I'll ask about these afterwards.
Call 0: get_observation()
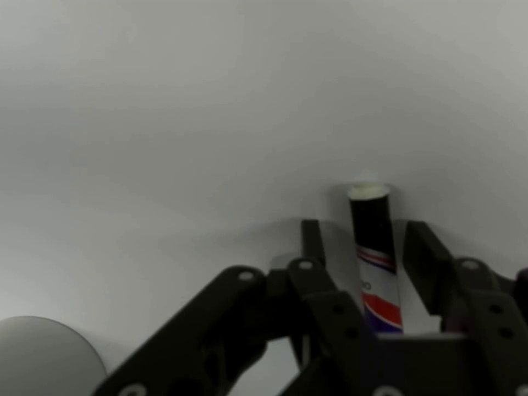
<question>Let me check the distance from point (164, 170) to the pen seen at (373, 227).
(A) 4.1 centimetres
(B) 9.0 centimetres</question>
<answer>(B)</answer>
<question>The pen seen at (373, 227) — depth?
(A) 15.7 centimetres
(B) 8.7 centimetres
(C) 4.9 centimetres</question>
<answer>(A)</answer>
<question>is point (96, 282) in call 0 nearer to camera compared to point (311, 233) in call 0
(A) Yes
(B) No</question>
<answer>(B)</answer>
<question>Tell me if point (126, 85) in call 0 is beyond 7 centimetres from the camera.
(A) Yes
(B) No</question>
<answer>(A)</answer>
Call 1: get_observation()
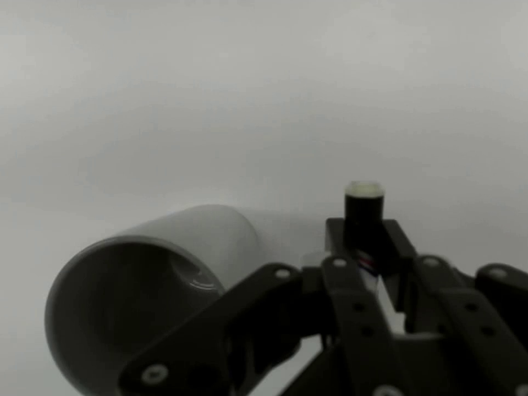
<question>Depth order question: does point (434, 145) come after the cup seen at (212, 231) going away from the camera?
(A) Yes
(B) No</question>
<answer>(A)</answer>
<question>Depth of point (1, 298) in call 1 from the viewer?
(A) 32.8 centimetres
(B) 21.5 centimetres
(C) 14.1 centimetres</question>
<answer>(A)</answer>
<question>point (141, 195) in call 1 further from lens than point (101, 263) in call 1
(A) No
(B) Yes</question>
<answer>(B)</answer>
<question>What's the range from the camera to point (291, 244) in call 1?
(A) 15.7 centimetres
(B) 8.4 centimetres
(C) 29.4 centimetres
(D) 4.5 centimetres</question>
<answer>(C)</answer>
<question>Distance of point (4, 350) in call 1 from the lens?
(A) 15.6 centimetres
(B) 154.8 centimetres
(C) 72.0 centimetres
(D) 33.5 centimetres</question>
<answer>(D)</answer>
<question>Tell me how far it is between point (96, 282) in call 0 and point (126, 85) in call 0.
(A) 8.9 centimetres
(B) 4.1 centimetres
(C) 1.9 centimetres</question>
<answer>(A)</answer>
